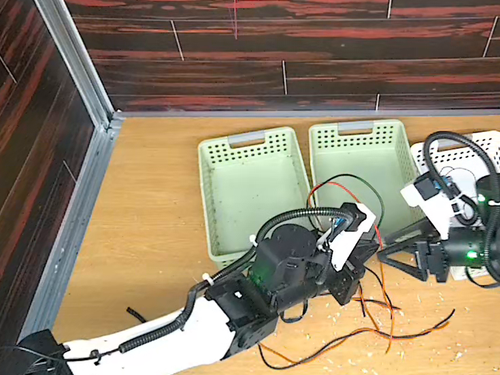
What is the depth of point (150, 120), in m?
1.22
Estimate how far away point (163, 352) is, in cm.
50.4
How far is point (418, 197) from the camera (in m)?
0.70
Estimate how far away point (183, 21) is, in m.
1.04
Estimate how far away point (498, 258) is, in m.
0.64
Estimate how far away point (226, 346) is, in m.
0.57
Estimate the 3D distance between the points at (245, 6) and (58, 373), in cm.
76.0
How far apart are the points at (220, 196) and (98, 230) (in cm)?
25.5
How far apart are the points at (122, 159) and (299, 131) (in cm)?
41.6
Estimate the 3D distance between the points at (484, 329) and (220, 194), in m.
0.59
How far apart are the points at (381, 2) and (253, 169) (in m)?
0.45
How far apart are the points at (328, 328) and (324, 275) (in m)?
0.26
